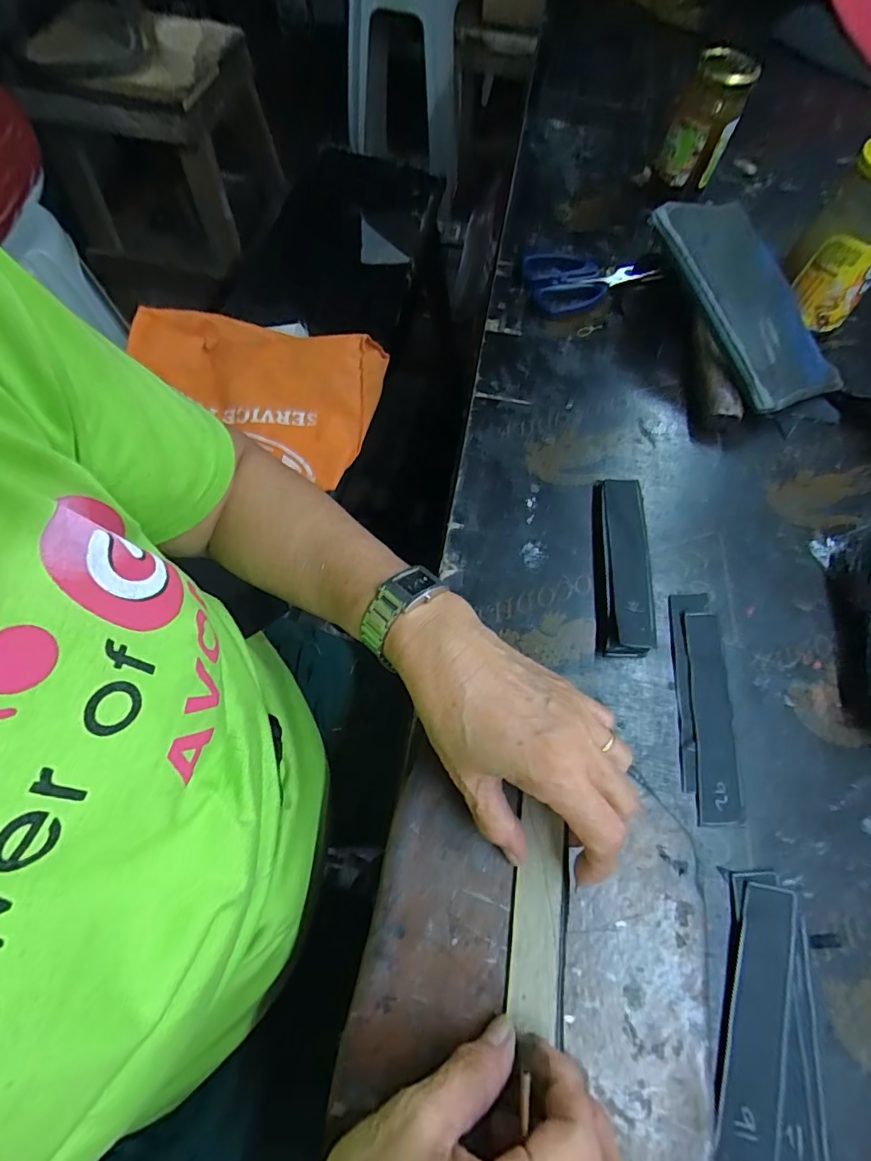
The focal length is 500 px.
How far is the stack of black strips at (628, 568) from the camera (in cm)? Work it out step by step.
Edge pixels: (621, 479), (627, 657)
True size across the line of sight ~ 12.9 cm
Apparent size = sqrt((627 - 621)**2 + (657 - 479)**2) = 178 px
Distance from the camera = focal length * true size / apparent size = 500 * 12.9 / 178 = 36.2 cm
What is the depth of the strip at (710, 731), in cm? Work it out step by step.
Edge pixels: (699, 612), (721, 824)
True size across the line of sight ~ 14.0 cm
Apparent size = sqrt((721 - 699)**2 + (824 - 612)**2) = 213 px
Distance from the camera = focal length * true size / apparent size = 500 * 14.0 / 213 = 32.9 cm
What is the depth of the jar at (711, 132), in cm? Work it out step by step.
Edge pixels: (733, 48), (661, 201)
True size across the line of sight ~ 16.7 cm
Apparent size = sqrt((733 - 661)**2 + (201 - 48)**2) = 169 px
Distance from the camera = focal length * true size / apparent size = 500 * 16.7 / 169 = 49.4 cm
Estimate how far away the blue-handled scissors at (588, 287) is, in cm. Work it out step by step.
Edge pixels: (520, 275), (661, 275)
True size across the line of sight ~ 13.8 cm
Apparent size = 661 - 520 = 141 px
Distance from the camera = focal length * true size / apparent size = 500 * 13.8 / 141 = 48.9 cm
